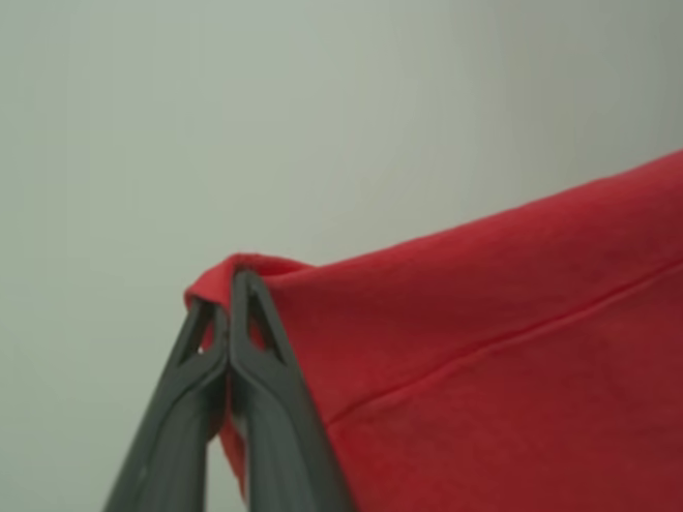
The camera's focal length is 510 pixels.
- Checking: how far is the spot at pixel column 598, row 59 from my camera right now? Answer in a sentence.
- The range from the camera to the spot at pixel column 598, row 59 is 28.8 inches.
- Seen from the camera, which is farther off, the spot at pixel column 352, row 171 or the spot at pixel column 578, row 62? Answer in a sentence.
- Of the spot at pixel column 352, row 171 and the spot at pixel column 578, row 62, the one with the larger depth is the spot at pixel column 578, row 62.
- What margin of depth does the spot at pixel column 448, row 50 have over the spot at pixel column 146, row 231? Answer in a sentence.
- The spot at pixel column 448, row 50 sits deeper in the scene than the spot at pixel column 146, row 231, by 6.5 inches.
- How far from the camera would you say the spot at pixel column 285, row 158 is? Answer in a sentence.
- The estimated depth of the spot at pixel column 285, row 158 from the camera is 22.2 inches.
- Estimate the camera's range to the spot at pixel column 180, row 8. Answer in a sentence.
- The image puts the spot at pixel column 180, row 8 at a depth of 21.2 inches.
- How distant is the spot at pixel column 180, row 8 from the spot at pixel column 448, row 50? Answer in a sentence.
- Measured in 3D, the distance from the spot at pixel column 448, row 50 to the spot at pixel column 180, row 8 is 12.9 inches.
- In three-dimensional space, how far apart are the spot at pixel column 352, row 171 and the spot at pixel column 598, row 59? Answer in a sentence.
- The spot at pixel column 352, row 171 and the spot at pixel column 598, row 59 are 14.9 inches apart.
